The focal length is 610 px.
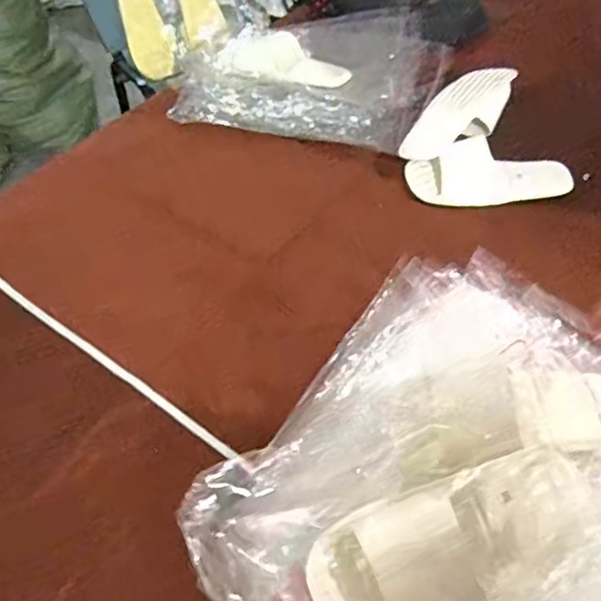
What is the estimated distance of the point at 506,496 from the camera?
50.8cm

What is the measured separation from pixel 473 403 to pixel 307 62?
697mm

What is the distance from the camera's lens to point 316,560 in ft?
1.57

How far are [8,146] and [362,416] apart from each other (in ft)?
6.26

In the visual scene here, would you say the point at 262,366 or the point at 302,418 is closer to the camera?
the point at 302,418

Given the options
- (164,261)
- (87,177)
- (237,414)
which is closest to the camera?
(237,414)

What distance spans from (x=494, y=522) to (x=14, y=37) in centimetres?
206.1

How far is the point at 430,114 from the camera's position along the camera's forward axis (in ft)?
3.06

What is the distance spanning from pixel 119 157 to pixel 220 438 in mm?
525

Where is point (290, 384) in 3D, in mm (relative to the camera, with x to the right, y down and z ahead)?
(-11, 97, 703)

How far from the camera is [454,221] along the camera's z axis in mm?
855

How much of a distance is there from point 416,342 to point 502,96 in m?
0.46

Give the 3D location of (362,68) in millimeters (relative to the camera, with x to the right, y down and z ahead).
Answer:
(108, -398, 1061)

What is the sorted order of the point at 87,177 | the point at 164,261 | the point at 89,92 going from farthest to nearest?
the point at 89,92, the point at 87,177, the point at 164,261

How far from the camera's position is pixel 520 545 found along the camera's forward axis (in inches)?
19.74

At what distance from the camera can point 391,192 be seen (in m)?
0.87

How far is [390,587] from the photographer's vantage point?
45.5 centimetres

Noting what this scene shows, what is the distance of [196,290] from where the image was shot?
2.579ft

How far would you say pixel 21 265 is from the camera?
0.83 metres

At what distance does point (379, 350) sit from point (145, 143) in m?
0.55

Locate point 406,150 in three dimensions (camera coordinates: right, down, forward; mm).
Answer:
(155, -219, 897)

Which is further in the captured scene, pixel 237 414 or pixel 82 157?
pixel 82 157

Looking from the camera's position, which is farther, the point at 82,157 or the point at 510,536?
the point at 82,157
